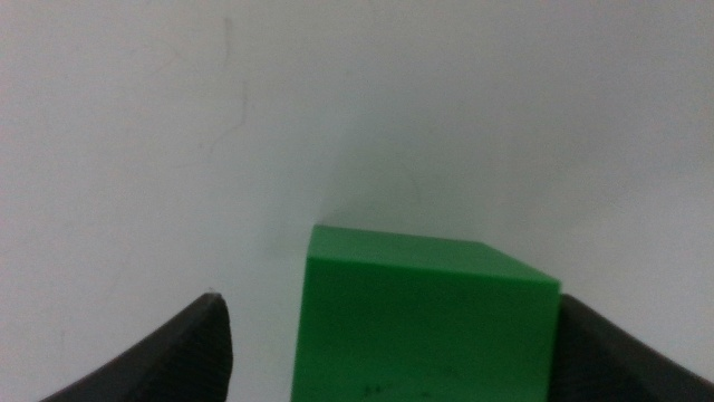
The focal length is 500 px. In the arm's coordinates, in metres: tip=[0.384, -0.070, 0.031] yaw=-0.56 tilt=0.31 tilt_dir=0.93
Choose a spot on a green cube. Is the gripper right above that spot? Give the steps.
Green cube: at (424, 318)
Spot straight below the gripper: (385, 334)
Error right in the picture ~ 0.006 m
Error up in the picture ~ 0.009 m
Picture right, in the arm's axes = (cos(yaw), sin(yaw)) = (cos(-0.56), sin(-0.56)) = (0.847, -0.531)
Picture up, in the arm's axes = (-sin(yaw), cos(yaw)) = (0.531, 0.847)
Move = error right * picture right + error up * picture up = 0.006 * (0.847, -0.531) + 0.009 * (0.531, 0.847) = (0.010, 0.004) m
New position = tip + move = (0.384, -0.070) + (0.010, 0.004) = (0.394, -0.066) m
Distance to move = sqrt(0.010**2 + 0.004**2) = 0.011 m
Lined up (within 0.02 m)? 0.011 < 0.02, so yes
